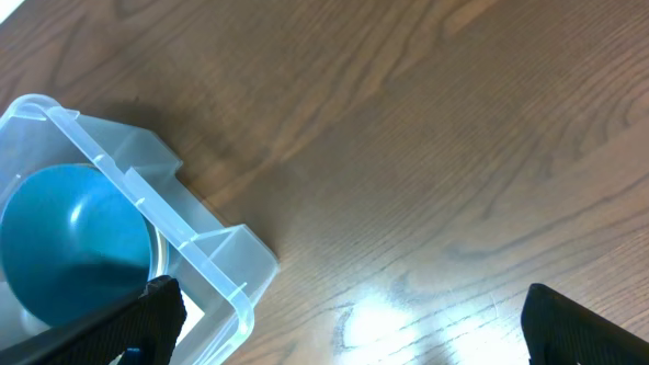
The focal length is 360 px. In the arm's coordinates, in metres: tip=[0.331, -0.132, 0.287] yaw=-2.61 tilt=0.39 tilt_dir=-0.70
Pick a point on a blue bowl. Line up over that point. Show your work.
Blue bowl: pixel (73, 230)
Where the gripper would land: (386, 196)
Gap right in the picture ≈ -0.354 m
Gap up in the picture ≈ -0.044 m
Picture right, in the arm's axes = (cos(yaw), sin(yaw)) = (cos(-2.61), sin(-2.61)) = (-0.862, -0.507)
Picture up, in the arm's axes = (-sin(yaw), cos(yaw)) = (0.507, -0.862)
Move = gap right * picture right + gap up * picture up = -0.354 * (-0.862, -0.507) + (-0.044) * (0.507, -0.862) = (0.283, 0.217) m
Target = tip + move = (0.331, -0.132) + (0.283, 0.217) = (0.614, 0.085) m
Distance to move = sqrt(0.283^2 + 0.217^2) = 0.357 m
Lined up before the move (within 0.02 m)? 0.357 >= 0.02, so no
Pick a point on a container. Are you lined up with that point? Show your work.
Container: pixel (223, 264)
Where the gripper would land: (386, 196)
Gap right in the picture ≈ -0.141 m
Gap up in the picture ≈ -0.055 m
Picture right, in the arm's axes = (cos(yaw), sin(yaw)) = (cos(-2.61), sin(-2.61)) = (-0.862, -0.507)
Picture up, in the arm's axes = (-sin(yaw), cos(yaw)) = (0.507, -0.862)
Move = gap right * picture right + gap up * picture up = -0.141 * (-0.862, -0.507) + (-0.055) * (0.507, -0.862) = (0.094, 0.119) m
Target = tip + move = (0.331, -0.132) + (0.094, 0.119) = (0.425, -0.013) m
Distance to move = sqrt(0.094^2 + 0.119^2) = 0.152 m
Lined up (within 0.02 m)? 0.152 >= 0.02, so no
